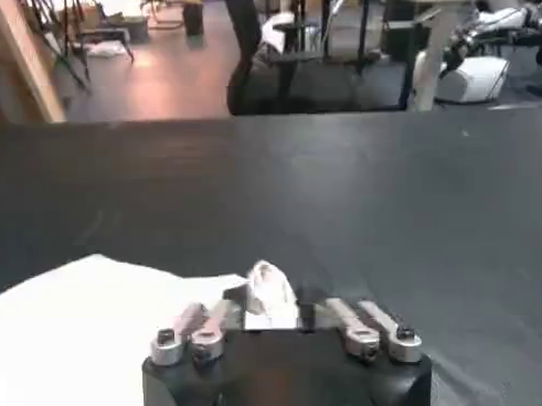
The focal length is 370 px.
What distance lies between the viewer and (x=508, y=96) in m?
2.531

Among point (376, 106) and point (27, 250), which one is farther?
point (376, 106)

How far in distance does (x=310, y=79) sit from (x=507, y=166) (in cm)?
120.6

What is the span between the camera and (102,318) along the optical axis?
21.9cm

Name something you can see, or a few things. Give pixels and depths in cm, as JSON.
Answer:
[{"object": "shirt", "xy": [67, 321], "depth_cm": 21.7}]

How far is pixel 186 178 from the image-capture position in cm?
36.0

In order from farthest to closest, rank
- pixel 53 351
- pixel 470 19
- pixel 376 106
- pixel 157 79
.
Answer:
pixel 157 79, pixel 376 106, pixel 470 19, pixel 53 351

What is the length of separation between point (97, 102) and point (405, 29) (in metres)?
2.757

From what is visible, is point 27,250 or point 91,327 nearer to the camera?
point 91,327

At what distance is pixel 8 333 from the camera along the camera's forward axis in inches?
8.28

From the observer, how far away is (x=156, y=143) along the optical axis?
1.385 ft

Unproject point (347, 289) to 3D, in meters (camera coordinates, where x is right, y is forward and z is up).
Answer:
(0.050, 0.243, -0.058)

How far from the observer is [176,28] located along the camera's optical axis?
5.161 m

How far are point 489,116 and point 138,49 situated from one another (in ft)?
15.006

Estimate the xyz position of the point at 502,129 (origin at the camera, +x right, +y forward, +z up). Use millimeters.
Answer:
(265, 426, 84)

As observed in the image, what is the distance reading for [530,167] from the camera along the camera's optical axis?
35.9 centimetres

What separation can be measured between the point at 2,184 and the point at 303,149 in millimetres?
314

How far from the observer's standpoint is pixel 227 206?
0.321 metres
